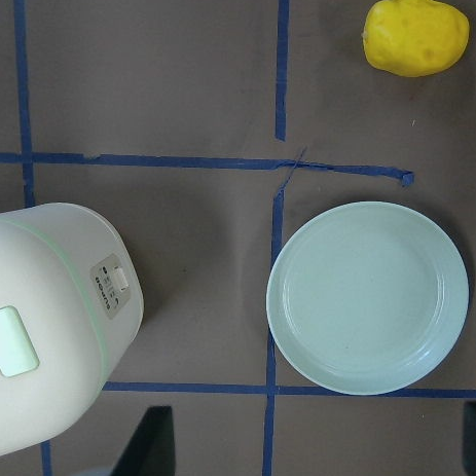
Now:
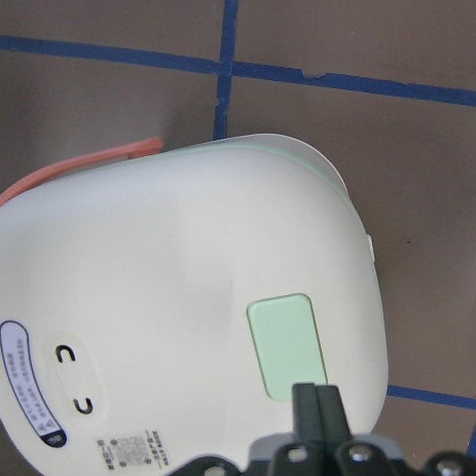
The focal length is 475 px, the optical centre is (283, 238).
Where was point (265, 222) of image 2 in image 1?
out of view
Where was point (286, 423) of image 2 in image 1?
[18, 393]
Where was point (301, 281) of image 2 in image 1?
[9, 298]
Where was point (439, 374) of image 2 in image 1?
[229, 370]
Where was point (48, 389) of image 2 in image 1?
out of view
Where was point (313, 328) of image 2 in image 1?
[21, 327]
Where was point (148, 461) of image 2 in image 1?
out of view
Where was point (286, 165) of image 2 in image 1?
[1, 228]
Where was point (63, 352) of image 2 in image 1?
out of view
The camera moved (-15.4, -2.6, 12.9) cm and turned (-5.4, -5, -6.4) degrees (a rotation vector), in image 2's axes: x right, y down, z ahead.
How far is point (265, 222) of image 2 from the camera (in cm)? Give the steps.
In image 1: out of view, so can't triangulate
Depth: about 18.1 cm
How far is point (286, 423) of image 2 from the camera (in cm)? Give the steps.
In image 1: (18, 393)
Lens distortion: small
Corrected for the turn = (18, 393) rotated by (5.4, 5, 6.4) degrees = (63, 313)
Shift in x = 63 - 286 = -223 px
Pixels from centre = 63 - 283 = -220 px
Depth = (focal length * move right - pixels from centre * move ahead) / shift = (475 * (-15.4) - (-220) * 12.9) / (-223) = (-7315 - (-2838)) / (-223) = -4477 / (-223) = 20.1 cm
